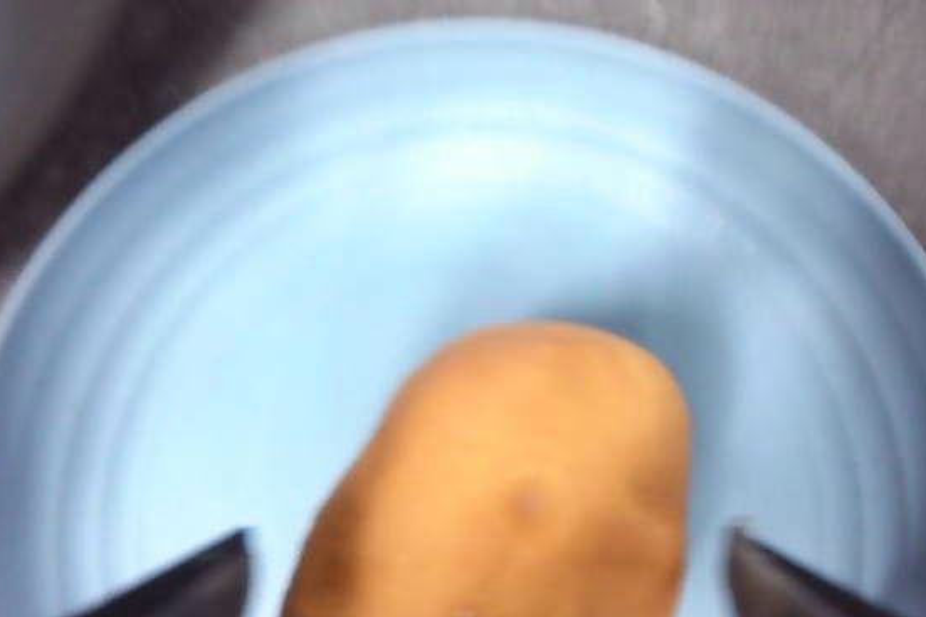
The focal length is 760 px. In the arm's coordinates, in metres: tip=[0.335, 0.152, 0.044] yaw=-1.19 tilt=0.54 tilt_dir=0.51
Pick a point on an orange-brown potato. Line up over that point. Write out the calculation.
Orange-brown potato: at (483, 592)
Going straight down, the gripper lands at: (489, 547)
Offset right in the image ≈ 0.001 m
Offset up in the image ≈ -0.006 m
Image right, in the arm's axes = (cos(yaw), sin(yaw)) = (cos(-1.19), sin(-1.19)) = (0.372, -0.928)
Image up, in the arm's axes = (-sin(yaw), cos(yaw)) = (0.928, 0.372)
Move = offset right · image right + offset up · image up = 0.001 · (0.372, -0.928) + (-0.006) · (0.928, 0.372) = (-0.005, -0.003) m
New position = tip + move = (0.335, 0.152) + (-0.005, -0.003) = (0.330, 0.149) m
Length of the move = √((-0.005)² + (-0.003)²) = 0.006 m
Lined up already (within 0.02 m)? 0.006 < 0.02, so yes
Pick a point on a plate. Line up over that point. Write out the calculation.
Plate: at (397, 189)
Going straight down, the gripper lands at: (489, 547)
Offset right in the image ≈ -0.022 m
Offset up in the image ≈ 0.076 m
Image right, in the arm's axes = (cos(yaw), sin(yaw)) = (cos(-1.19), sin(-1.19)) = (0.372, -0.928)
Image up, in the arm's axes = (-sin(yaw), cos(yaw)) = (0.928, 0.372)
Move = offset right · image right + offset up · image up = -0.022 · (0.372, -0.928) + 0.076 · (0.928, 0.372) = (0.062, 0.049) m
New position = tip + move = (0.335, 0.152) + (0.062, 0.049) = (0.397, 0.201) m
Length of the move = √(0.062² + 0.049²) = 0.079 m
Lined up already (within 0.02 m)? 0.079 ≥ 0.02, so no
